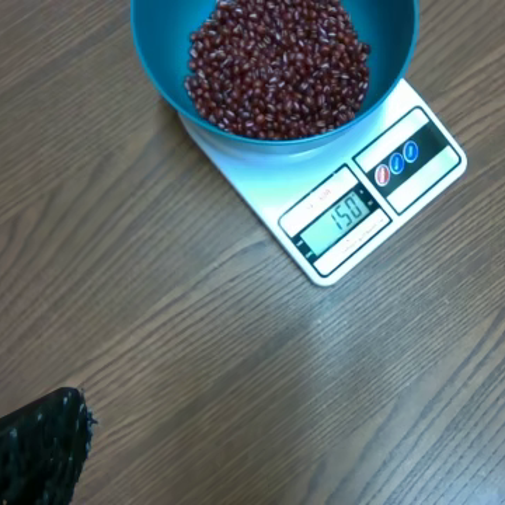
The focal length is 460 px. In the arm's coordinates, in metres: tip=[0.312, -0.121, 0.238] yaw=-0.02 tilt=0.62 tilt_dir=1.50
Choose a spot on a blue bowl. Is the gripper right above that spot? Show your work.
Blue bowl: at (167, 20)
Spot straight below the gripper: (297, 352)
Offset right in the picture ~ -0.089 m
Offset up in the picture ~ 0.213 m
Picture right, in the arm's axes = (cos(yaw), sin(yaw)) = (cos(-0.02), sin(-0.02)) = (1.000, -0.020)
Picture up, in the arm's axes = (-sin(yaw), cos(yaw)) = (0.020, 1.000)
Move = offset right * picture right + offset up * picture up = -0.089 * (1.000, -0.020) + 0.213 * (0.020, 1.000) = (-0.085, 0.215) m
New position = tip + move = (0.312, -0.121) + (-0.085, 0.215) = (0.227, 0.094) m
Distance to move = sqrt((-0.085)**2 + 0.215**2) = 0.231 m
Lined up (within 0.02 m)? 0.231 >= 0.02, so no
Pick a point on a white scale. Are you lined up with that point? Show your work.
White scale: at (333, 195)
Spot straight below the gripper: (297, 352)
Offset right in the picture ~ 0.024 m
Offset up in the picture ~ 0.114 m
Picture right, in the arm's axes = (cos(yaw), sin(yaw)) = (cos(-0.02), sin(-0.02)) = (1.000, -0.020)
Picture up, in the arm's axes = (-sin(yaw), cos(yaw)) = (0.020, 1.000)
Move = offset right * picture right + offset up * picture up = 0.024 * (1.000, -0.020) + 0.114 * (0.020, 1.000) = (0.026, 0.114) m
New position = tip + move = (0.312, -0.121) + (0.026, 0.114) = (0.338, -0.007) m
Distance to move = sqrt(0.026**2 + 0.114**2) = 0.117 m
Lined up (within 0.02 m)? 0.117 >= 0.02, so no
